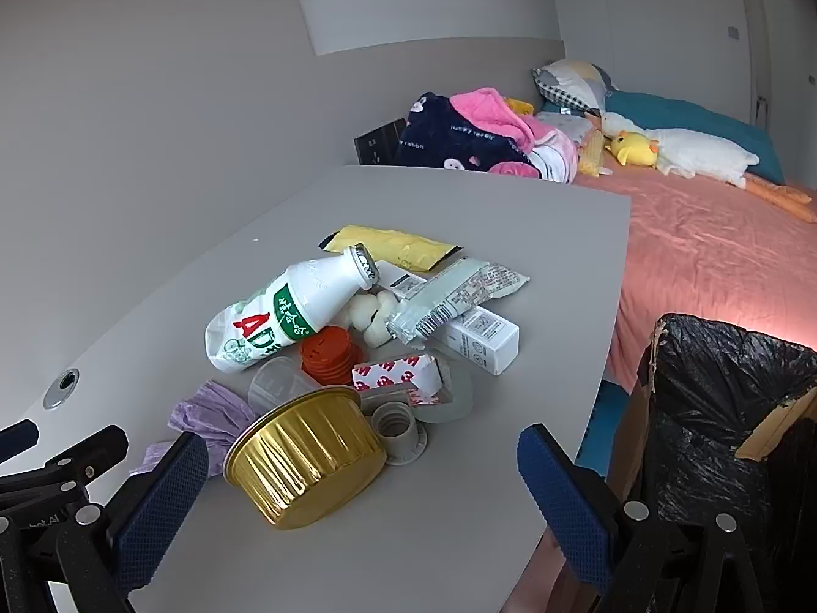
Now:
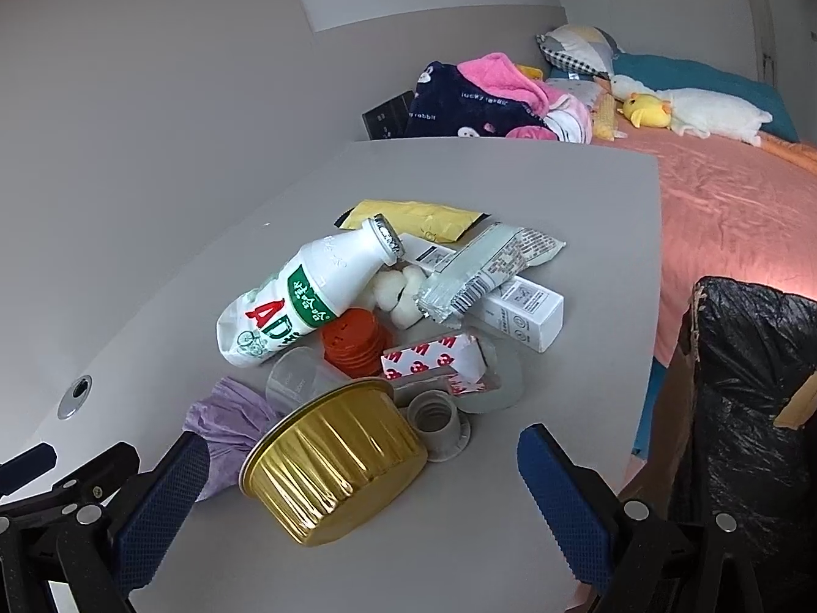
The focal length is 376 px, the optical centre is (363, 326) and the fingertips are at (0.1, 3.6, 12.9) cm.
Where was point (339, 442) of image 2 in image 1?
[312, 437]
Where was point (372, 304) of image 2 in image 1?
[347, 323]
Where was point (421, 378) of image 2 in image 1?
[385, 391]
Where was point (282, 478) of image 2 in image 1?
[261, 465]
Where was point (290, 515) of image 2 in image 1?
[265, 497]
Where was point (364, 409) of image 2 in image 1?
[335, 413]
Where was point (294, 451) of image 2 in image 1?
[273, 442]
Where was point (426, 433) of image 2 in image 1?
[386, 438]
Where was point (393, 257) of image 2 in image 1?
[369, 283]
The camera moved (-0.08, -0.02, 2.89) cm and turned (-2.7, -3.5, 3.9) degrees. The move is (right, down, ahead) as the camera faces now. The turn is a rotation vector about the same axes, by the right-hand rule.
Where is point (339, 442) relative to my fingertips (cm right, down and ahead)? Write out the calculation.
Match in image 1: (312, 437)
Lens distortion: small
Without the rotation = (312, 437) rotated by (2.7, 3.5, -3.9) degrees = (343, 420)
Disparity in y = 420 - 442 = -22 px
Pixels from centre = 420 - 326 = 94 px
Depth = (focal length * move down - pixels from centre * move ahead) / disparity = (376 * (-0.02) - 94 * 2.89) / (-22) = (-7.52 - 271.66) / (-22) = -279.18 / (-22) = 12.7 cm
Right of the camera = (x - centre x) * depth / focal length = (339 - 363) * 12.7 / 376 = -0.8 cm
Down from the camera = (y - centre y) * depth / focal length = (442 - 326) * 12.7 / 376 = 3.9 cm
Offset = (right, down, depth) - fingertips = (-0.8, 3.9, 12.7) - (0.1, 3.6, 12.9) = (-0.9, 0.3, -0.2) cm
Would the fingertips close on that exact spot? yes
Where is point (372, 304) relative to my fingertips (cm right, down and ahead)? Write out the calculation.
Match in image 1: (347, 323)
Lens distortion: small
Without the rotation = (347, 323) rotated by (2.7, 3.5, -3.9) degrees = (369, 306)
Disparity in x = 369 - 372 = -3 px, too small to triangulate
Depth by eye ≈ 24.9 cm
Right of the camera = (x - centre x) * depth / focal length = (372 - 363) * 24.9 / 376 = 0.6 cm
Down from the camera = (y - centre y) * depth / focal length = (304 - 326) * 24.9 / 376 = -1.5 cm
Offset = (right, down, depth) - fingertips = (0.6, -1.5, 24.9) - (0.1, 3.6, 12.9) = (0.5, -5.1, 12.0) cm
Would the fingertips close on that exact spot? no
